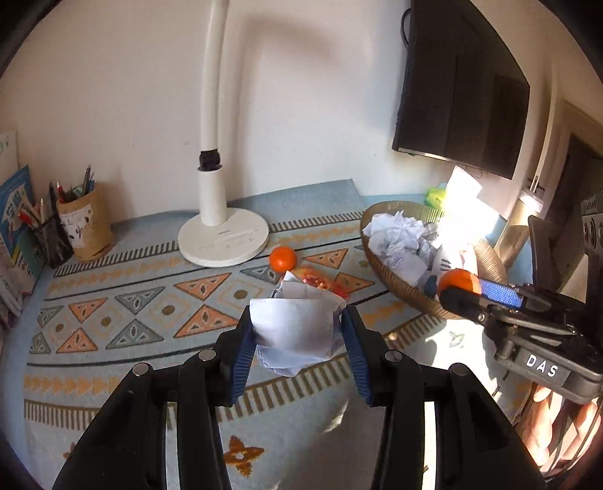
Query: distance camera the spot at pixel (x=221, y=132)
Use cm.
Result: 36.8 cm
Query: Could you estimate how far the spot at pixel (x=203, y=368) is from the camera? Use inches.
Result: 2.6 in
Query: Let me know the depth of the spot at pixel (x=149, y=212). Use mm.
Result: 396 mm
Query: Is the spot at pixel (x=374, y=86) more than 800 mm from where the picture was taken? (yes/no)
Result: No
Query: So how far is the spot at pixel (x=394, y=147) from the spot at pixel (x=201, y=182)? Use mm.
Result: 381 mm
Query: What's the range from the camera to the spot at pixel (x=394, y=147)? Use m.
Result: 0.421 m
